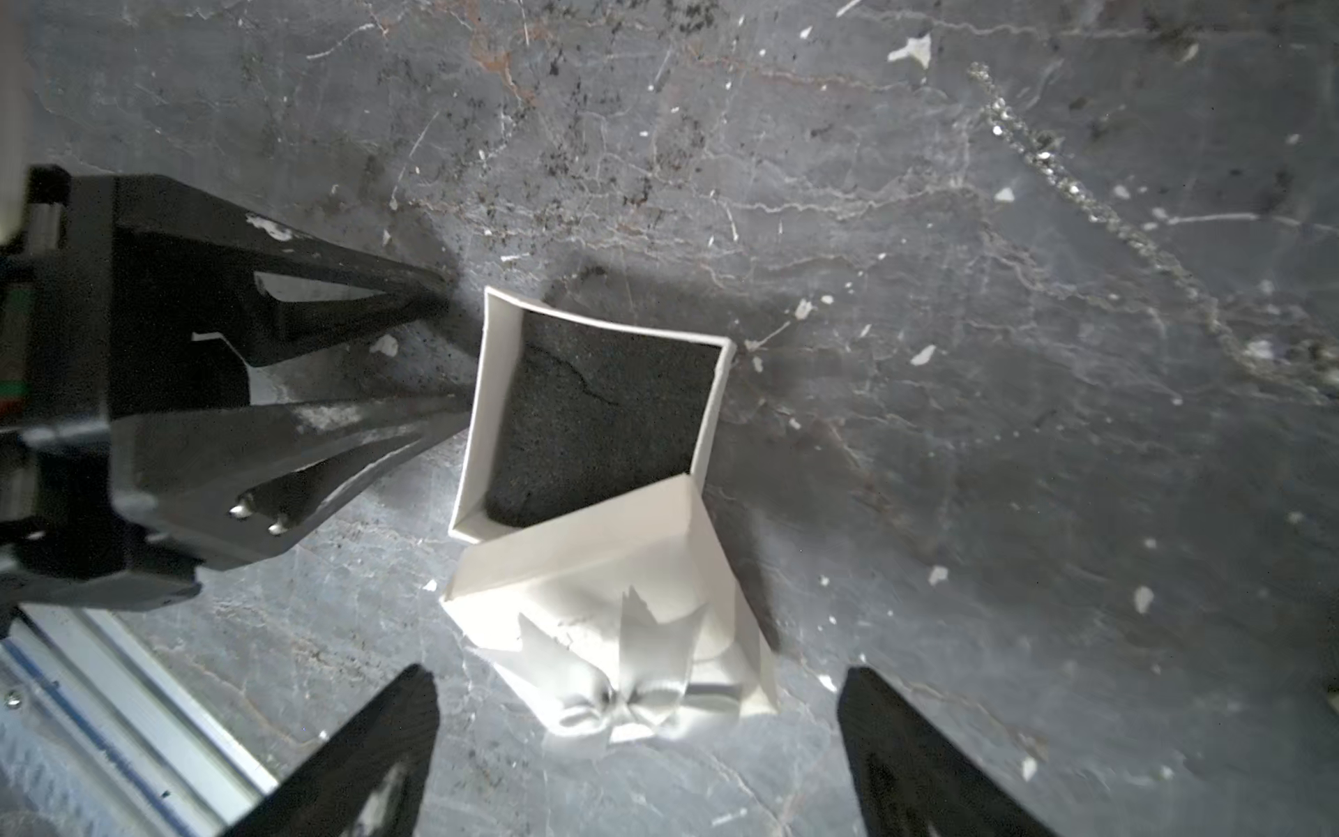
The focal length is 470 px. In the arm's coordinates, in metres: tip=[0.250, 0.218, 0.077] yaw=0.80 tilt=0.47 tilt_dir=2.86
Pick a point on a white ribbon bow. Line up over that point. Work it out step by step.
White ribbon bow: pixel (685, 710)
Spot straight below the gripper: (687, 634)
Error right in the picture ≈ -0.001 m
Error up in the picture ≈ -0.023 m
Picture right, in the arm's axes = (cos(yaw), sin(yaw)) = (cos(0.80), sin(0.80)) = (0.697, 0.717)
Picture up, in the arm's axes = (-sin(yaw), cos(yaw)) = (-0.717, 0.697)
Move = error right × picture right + error up × picture up = -0.001 × (0.697, 0.717) + (-0.023) × (-0.717, 0.697) = (0.016, -0.017) m
New position = tip + move = (0.250, 0.218) + (0.016, -0.017) = (0.266, 0.201) m
Length of the move = √(0.016² + (-0.017)²) = 0.023 m
Lined up before the move (within 0.02 m)? 0.023 ≥ 0.02, so no
